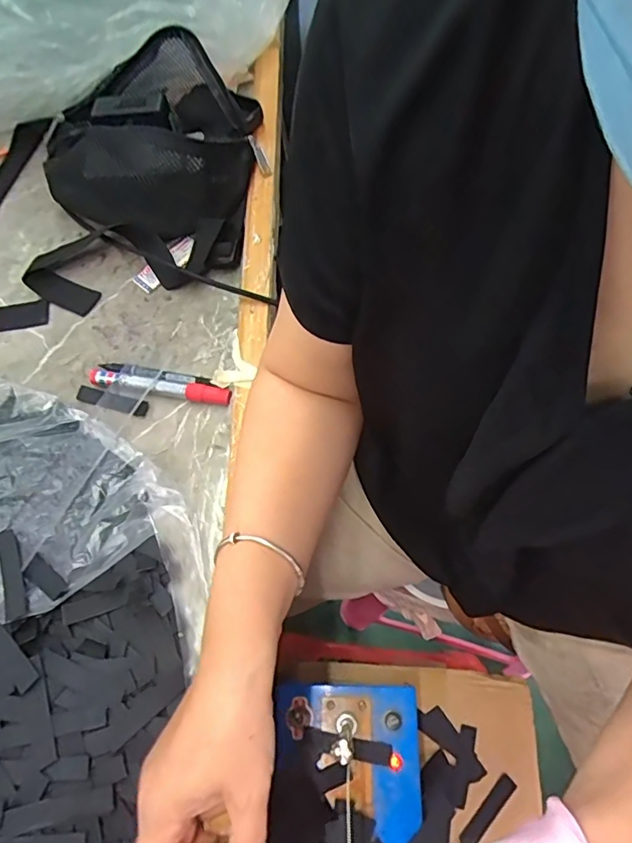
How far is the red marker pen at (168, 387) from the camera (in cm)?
48.5
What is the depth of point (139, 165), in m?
0.50
